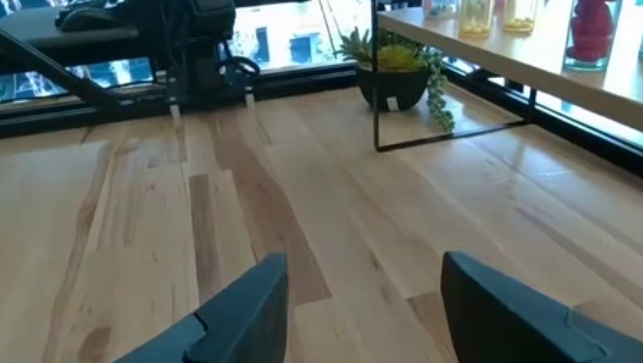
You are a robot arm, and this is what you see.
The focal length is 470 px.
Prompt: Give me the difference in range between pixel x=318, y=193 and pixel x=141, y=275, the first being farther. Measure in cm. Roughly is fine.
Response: roughly 10cm

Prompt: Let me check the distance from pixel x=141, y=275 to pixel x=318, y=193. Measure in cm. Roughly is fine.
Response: roughly 17cm

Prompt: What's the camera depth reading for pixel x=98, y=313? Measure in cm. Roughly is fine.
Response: roughly 32cm

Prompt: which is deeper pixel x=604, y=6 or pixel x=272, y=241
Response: pixel x=272, y=241

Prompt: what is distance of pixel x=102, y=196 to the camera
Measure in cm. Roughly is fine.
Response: roughly 47cm

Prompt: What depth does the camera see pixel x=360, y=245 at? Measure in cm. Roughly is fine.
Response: roughly 37cm

